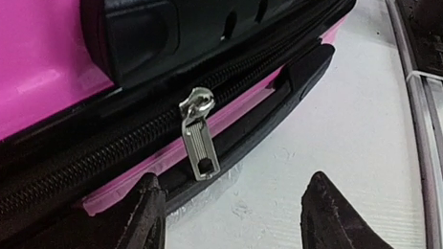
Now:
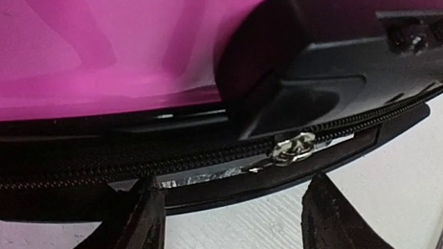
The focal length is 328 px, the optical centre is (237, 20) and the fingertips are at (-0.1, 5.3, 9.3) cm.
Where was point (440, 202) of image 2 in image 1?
[401, 129]
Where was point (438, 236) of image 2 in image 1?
[415, 154]
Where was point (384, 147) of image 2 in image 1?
[309, 96]
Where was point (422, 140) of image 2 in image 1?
[351, 83]
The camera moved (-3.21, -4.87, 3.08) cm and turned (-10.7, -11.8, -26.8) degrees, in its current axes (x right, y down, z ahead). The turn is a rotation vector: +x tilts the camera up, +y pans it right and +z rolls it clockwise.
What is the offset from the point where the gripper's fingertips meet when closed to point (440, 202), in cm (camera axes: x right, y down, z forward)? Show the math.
In image 1: (401, 129)
Lens distortion: too large to triangulate
Depth by eye ≈ 23.4 cm
Right of the camera ≈ 19.1 cm
Down from the camera ≈ 17.1 cm
Offset = (right, down, depth) - fingertips = (19.1, 17.1, 23.4) - (-0.1, 5.3, 9.3) = (19.2, 11.8, 14.1) cm
Between the fingers? no
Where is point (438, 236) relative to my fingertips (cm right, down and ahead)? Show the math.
In image 1: (415, 154)
Lens distortion: too large to triangulate
Depth by eye ≈ 21.1 cm
Right of the camera ≈ 18.0 cm
Down from the camera ≈ 19.3 cm
Offset = (right, down, depth) - fingertips = (18.0, 19.3, 21.1) - (-0.1, 5.3, 9.3) = (18.1, 14.0, 11.8) cm
Between the fingers? no
